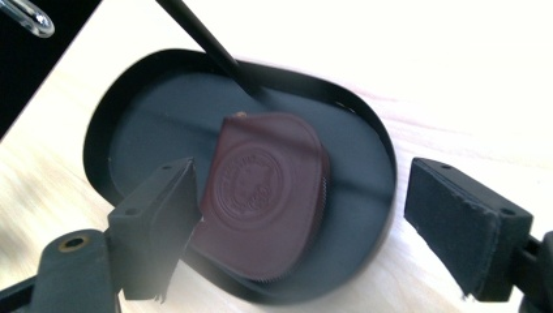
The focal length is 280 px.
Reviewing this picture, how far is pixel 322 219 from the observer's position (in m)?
0.190

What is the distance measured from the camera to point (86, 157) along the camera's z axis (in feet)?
0.887

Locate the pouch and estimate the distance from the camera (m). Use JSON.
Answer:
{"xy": [268, 196], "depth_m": 0.179}

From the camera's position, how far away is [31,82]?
1.511 ft

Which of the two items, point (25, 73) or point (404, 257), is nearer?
point (404, 257)

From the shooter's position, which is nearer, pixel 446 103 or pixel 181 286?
pixel 446 103

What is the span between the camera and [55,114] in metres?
0.373

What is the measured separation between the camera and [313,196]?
0.169 m

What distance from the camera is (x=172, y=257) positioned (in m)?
0.079

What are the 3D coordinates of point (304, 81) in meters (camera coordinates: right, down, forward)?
(0.021, -0.056, 0.212)

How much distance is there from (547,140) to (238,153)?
18.4cm

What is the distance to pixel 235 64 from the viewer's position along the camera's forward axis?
22.3 cm

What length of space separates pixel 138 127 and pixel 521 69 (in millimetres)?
322

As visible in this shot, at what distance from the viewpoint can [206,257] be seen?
19.0 centimetres

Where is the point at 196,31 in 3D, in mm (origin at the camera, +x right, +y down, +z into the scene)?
(-53, -82, 187)

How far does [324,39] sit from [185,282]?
22.7 cm

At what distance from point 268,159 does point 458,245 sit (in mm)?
126

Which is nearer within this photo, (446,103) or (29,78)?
(446,103)
